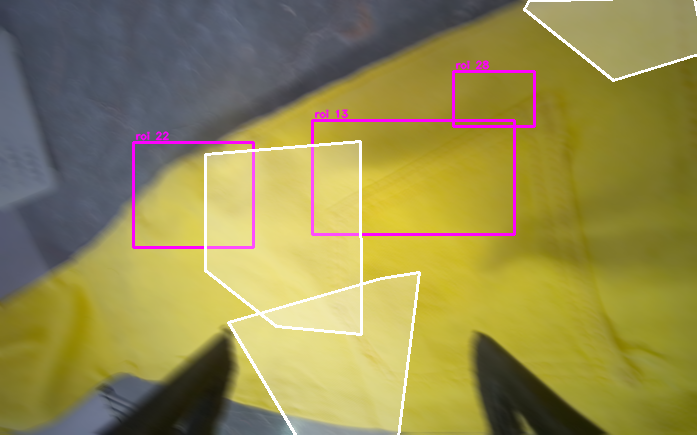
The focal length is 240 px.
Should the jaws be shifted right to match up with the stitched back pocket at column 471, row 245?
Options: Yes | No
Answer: Yes
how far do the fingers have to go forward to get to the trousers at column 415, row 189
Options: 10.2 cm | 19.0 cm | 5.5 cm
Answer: 5.5 cm
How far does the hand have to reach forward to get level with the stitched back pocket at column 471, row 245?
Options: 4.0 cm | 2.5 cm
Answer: 4.0 cm
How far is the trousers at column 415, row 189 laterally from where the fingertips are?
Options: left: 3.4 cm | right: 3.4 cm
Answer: right: 3.4 cm
